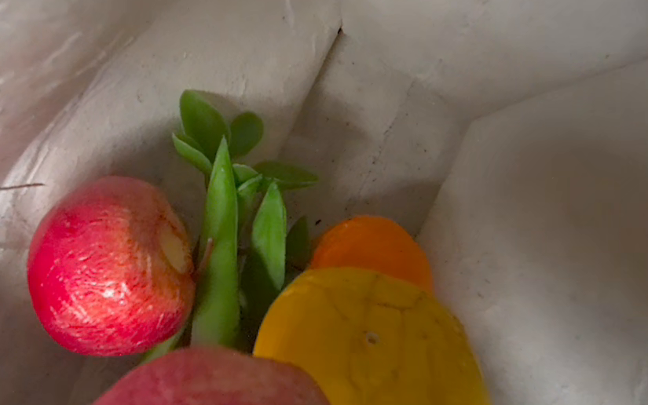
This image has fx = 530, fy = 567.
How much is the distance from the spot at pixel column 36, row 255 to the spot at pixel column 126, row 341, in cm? 3.6
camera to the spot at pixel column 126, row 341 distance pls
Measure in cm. 15.2
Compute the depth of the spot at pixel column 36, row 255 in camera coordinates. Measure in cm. 14.0
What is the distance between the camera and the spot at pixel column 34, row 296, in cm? 14.1
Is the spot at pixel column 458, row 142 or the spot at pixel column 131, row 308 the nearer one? spot at pixel column 131, row 308
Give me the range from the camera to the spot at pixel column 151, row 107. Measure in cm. 18.9
